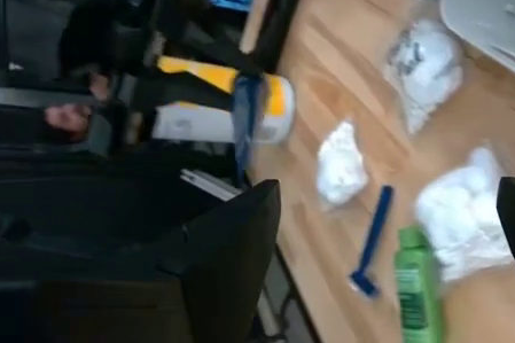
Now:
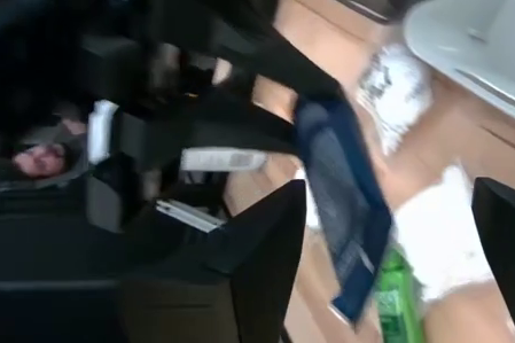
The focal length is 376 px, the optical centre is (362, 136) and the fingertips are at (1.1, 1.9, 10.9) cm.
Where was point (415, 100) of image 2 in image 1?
[445, 78]
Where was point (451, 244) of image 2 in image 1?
[476, 228]
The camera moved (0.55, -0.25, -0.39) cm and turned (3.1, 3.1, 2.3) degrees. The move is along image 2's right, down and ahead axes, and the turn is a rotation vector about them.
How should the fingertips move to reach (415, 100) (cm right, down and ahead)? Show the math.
Same point in image 1: (445, 78)
Lens distortion: small
With the camera's turn undone = (445, 78) rotated by (-3.1, -3.1, -2.3) degrees = (421, 96)
Shift in x = 421 − 415 = 6 px, too small to triangulate
Estimated depth ≈ 31.5 cm
Right of the camera = (x − centre x) × depth ÷ focal length = (415 − 362) × 31.5 ÷ 376 = 4.4 cm
Down from the camera = (y − centre y) × depth ÷ focal length = (100 − 136) × 31.5 ÷ 376 = -3.0 cm
Offset = (right, down, depth) − fingertips = (4.4, -3.0, 31.5) − (1.1, 1.9, 10.9) = (3.3, -4.9, 20.6) cm
Between the fingers? no
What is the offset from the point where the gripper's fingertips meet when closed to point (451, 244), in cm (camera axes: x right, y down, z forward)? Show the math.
Same point in image 1: (476, 228)
Lens distortion: small
With the camera's turn undone = (476, 228) rotated by (-3.1, -3.1, -2.3) degrees = (460, 244)
Shift in x = 460 − 451 = 9 px, too small to triangulate
Estimated depth ≈ 27.7 cm
Right of the camera ≈ 6.6 cm
Down from the camera ≈ 8.1 cm
Offset = (right, down, depth) − fingertips = (6.6, 8.1, 27.7) − (1.1, 1.9, 10.9) = (5.5, 6.2, 16.8) cm
Between the fingers? no
